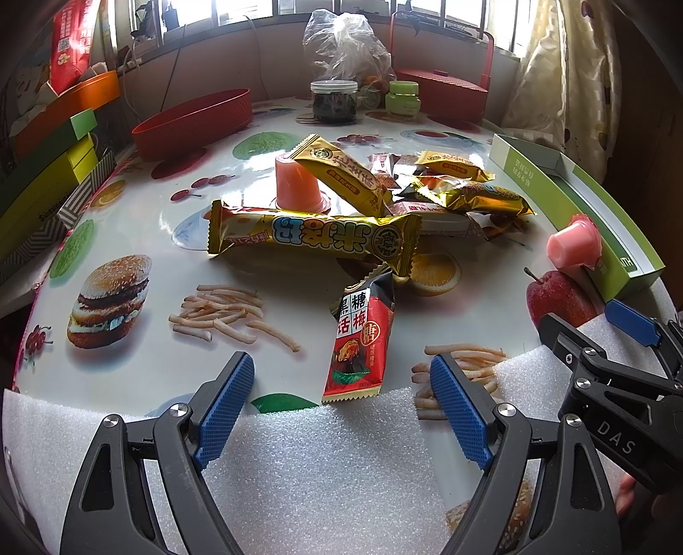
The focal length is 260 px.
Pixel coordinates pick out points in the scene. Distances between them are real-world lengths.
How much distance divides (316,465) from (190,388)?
7.3 cm

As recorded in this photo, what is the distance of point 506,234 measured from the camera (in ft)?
0.595

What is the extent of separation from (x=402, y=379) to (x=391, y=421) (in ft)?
0.076

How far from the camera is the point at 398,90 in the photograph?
32.5 cm

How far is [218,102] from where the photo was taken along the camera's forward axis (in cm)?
38.3

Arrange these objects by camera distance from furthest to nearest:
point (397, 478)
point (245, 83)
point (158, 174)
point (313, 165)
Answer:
point (245, 83) → point (158, 174) → point (313, 165) → point (397, 478)

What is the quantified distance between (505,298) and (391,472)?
0.123 meters

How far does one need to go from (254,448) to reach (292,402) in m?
0.028

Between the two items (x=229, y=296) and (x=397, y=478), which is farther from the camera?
(x=229, y=296)

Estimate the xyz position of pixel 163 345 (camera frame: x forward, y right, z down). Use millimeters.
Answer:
(124, -101, 34)

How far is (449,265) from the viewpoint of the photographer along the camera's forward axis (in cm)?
15.9

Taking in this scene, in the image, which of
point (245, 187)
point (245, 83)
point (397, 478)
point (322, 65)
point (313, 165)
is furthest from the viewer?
point (245, 83)

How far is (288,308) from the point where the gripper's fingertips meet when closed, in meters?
0.037

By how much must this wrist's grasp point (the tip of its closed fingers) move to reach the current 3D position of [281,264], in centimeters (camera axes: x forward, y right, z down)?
(2.9, -3.5, -4.9)

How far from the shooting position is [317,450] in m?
0.092

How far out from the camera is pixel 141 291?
146 millimetres

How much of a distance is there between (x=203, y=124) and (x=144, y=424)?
0.366 m

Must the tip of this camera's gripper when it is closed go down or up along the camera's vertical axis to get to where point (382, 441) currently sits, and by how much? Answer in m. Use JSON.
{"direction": "down", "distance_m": 0.029}

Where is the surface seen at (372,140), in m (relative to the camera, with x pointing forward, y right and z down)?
(0.284, 0.040, -0.179)

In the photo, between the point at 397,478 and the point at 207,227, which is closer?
the point at 397,478

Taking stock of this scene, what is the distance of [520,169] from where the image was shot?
8.82 inches

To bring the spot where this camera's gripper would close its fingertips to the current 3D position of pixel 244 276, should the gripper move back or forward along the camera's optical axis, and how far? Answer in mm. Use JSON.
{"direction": "forward", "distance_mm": 24}

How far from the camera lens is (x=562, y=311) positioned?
0.135 meters

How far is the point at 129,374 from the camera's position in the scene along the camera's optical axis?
0.111 meters

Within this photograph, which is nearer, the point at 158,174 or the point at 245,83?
the point at 158,174

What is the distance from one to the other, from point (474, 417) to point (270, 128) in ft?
1.306

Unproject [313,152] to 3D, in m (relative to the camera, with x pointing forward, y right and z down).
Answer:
(0.158, -0.017, -0.089)
